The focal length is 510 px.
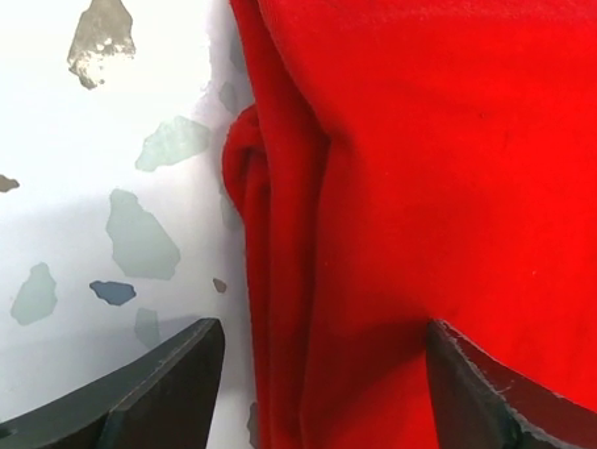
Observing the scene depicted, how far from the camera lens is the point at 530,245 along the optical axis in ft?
0.557

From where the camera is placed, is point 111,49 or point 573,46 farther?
point 573,46

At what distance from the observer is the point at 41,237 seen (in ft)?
0.431

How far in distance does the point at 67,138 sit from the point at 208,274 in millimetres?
50

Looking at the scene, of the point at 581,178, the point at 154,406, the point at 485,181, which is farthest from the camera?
the point at 581,178

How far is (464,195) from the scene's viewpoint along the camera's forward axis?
0.496 feet

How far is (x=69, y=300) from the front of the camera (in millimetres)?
136

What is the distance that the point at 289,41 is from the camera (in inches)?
4.95

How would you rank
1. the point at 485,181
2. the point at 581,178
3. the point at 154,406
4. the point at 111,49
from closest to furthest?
1. the point at 154,406
2. the point at 111,49
3. the point at 485,181
4. the point at 581,178

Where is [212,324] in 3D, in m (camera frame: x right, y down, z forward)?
(-0.023, 0.027, 0.138)

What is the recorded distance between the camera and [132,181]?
0.138 metres

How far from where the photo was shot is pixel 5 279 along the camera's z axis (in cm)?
13.0

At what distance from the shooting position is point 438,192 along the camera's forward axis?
0.146m

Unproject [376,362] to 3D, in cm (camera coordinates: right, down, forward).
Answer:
(2.3, 4.0, 14.5)

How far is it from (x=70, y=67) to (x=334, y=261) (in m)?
0.079

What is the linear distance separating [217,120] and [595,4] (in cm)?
13.9

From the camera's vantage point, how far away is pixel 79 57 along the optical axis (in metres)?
0.128

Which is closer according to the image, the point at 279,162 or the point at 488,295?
the point at 279,162

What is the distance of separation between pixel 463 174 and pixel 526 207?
3.3 centimetres

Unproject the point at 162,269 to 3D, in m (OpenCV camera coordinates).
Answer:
(-0.037, 0.012, 0.145)

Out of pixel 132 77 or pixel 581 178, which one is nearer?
pixel 132 77

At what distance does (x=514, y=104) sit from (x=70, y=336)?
14.5 cm
